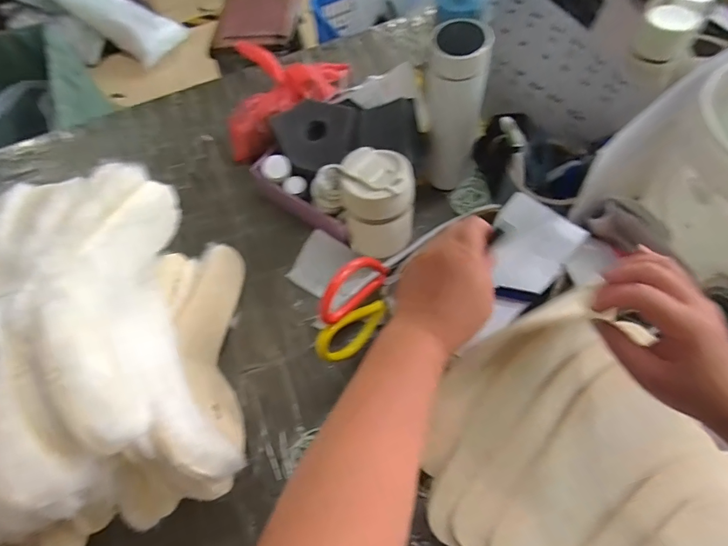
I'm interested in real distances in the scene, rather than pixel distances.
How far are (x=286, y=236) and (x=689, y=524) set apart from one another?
1.851ft

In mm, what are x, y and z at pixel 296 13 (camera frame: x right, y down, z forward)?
(-210, -806, 1303)

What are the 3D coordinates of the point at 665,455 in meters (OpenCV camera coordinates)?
(0.299, 0.181, 0.417)

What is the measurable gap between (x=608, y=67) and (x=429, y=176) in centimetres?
24.9

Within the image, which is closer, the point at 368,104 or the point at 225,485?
the point at 225,485

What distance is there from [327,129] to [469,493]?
1.571 ft

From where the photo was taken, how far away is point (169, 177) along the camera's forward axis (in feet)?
2.27

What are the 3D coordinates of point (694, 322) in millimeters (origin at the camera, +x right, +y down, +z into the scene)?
(234, 35, 297)

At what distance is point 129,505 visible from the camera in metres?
0.40

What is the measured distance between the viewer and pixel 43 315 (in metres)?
0.27

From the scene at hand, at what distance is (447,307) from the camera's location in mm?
332

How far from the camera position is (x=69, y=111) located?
930 millimetres

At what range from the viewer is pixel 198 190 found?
2.208 ft

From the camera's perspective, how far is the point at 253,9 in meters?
1.20

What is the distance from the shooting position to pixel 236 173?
2.240 feet

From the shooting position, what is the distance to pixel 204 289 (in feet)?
1.65

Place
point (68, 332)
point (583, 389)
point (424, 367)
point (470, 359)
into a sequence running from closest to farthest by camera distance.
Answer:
point (68, 332), point (424, 367), point (470, 359), point (583, 389)

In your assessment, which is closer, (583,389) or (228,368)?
(583,389)

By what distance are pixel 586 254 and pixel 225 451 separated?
43.9 cm

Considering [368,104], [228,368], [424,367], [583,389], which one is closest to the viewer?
[424,367]

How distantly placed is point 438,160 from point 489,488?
405 millimetres

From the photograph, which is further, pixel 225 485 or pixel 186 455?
pixel 225 485

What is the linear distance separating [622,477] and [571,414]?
7.6cm
